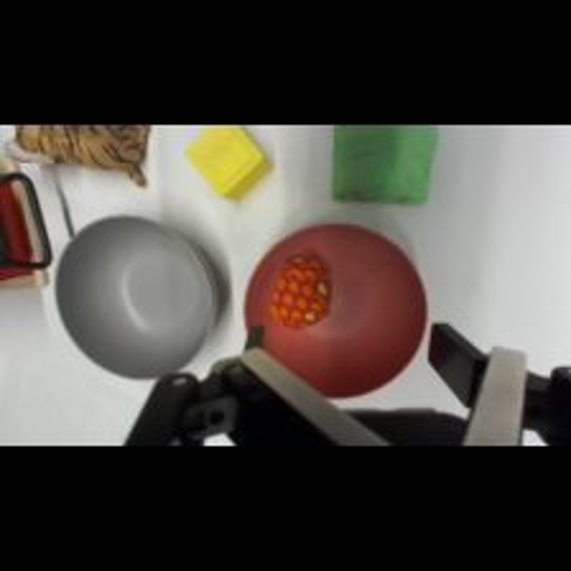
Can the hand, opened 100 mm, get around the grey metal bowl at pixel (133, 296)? no
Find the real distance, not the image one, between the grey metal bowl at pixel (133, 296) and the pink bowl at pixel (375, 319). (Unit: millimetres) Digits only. 288
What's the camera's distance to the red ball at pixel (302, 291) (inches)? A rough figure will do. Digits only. 12
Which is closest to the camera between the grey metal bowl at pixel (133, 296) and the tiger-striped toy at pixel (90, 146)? tiger-striped toy
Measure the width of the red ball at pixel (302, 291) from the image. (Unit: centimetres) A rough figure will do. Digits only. 6
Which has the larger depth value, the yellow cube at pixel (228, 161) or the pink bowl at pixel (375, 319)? pink bowl
